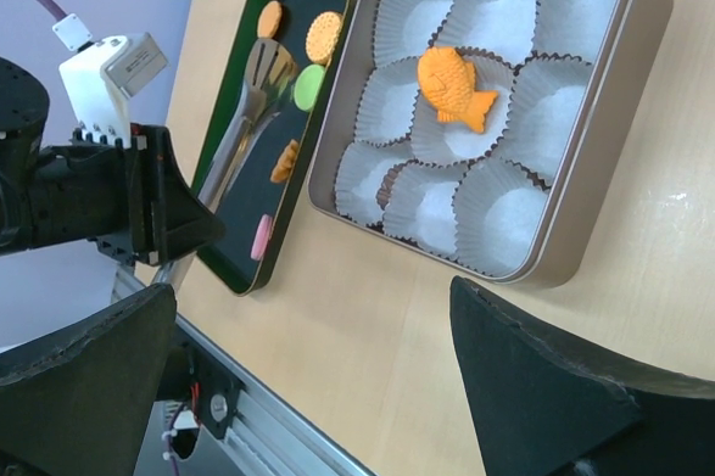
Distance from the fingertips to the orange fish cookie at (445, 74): 0.211 m.
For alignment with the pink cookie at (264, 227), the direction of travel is left.
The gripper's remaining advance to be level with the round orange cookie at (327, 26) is 0.340 m.
